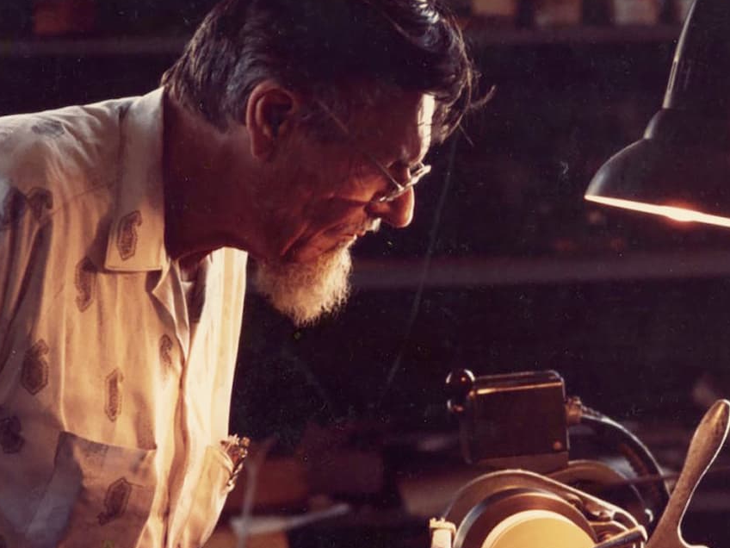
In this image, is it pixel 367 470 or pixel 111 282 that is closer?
pixel 111 282

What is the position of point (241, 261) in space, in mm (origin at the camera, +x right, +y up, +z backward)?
(-183, 19, -1673)

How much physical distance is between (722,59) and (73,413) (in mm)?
784

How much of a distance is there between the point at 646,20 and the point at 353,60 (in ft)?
4.10

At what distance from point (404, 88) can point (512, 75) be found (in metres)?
1.22

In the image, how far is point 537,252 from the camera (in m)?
2.46

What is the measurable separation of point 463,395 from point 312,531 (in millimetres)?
1255

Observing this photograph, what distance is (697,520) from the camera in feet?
7.97

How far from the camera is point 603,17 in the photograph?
2.39 m

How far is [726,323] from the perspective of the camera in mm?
2611

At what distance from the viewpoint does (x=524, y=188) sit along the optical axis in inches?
97.4

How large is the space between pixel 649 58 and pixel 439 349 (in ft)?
2.66

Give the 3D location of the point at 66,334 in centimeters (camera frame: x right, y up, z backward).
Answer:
(-33, -7, -125)

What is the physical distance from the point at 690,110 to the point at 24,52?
1.61m

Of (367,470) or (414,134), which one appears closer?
(414,134)

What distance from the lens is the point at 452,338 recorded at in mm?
2596

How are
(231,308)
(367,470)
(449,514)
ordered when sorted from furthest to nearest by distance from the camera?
1. (367,470)
2. (231,308)
3. (449,514)

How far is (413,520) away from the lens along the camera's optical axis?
7.68 ft

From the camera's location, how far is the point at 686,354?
2.62 metres

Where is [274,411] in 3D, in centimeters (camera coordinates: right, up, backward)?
(-20, -31, -252)

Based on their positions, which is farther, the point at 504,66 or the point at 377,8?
the point at 504,66

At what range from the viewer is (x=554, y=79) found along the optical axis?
251 centimetres

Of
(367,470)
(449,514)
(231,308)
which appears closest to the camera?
(449,514)
